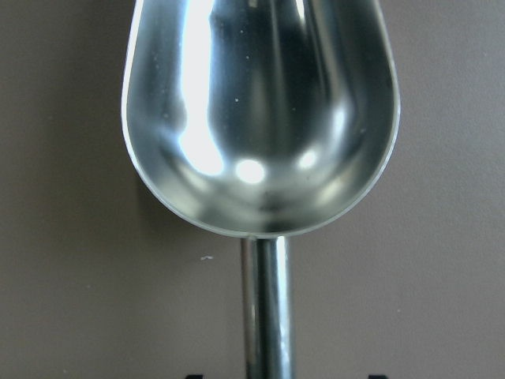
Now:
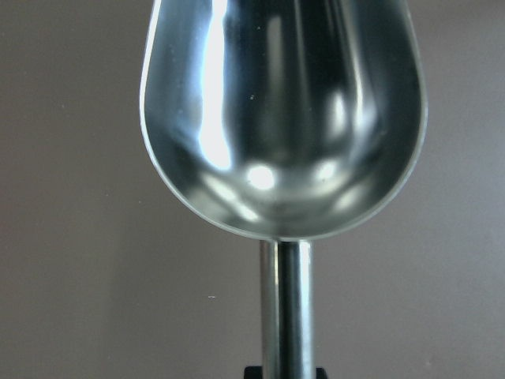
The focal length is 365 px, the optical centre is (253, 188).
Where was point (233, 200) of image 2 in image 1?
moved
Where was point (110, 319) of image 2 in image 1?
[41, 320]
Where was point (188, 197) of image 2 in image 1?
moved
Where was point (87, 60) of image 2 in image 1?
out of view
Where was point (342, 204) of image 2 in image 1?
moved
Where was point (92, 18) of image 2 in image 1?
out of view
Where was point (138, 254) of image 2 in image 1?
[63, 218]
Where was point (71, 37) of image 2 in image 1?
out of view
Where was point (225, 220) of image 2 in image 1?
moved
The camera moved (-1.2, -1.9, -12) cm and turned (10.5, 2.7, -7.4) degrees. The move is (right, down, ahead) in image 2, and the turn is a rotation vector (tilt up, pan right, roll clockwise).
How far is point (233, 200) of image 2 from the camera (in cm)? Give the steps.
Same point in image 1: it moved, so can't triangulate
Estimated depth ~ 12.6 cm
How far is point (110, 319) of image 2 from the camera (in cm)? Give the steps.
Same point in image 1: (41, 320)
Lens distortion: small
With the camera's turn undone = (41, 320) rotated by (-10.5, -2.7, 7.4) degrees = (-24, 373)
Parallax in x = -24 - 110 = -134 px
Pixels from centre = -24 - 253 = -277 px
Depth = (focal length * move right - pixels from centre * move ahead) / parallax = (365 * (-1.2) - (-277) * (-12)) / (-134) = (-438 - 3324) / (-134) = -3762 / (-134) = 28.1 cm
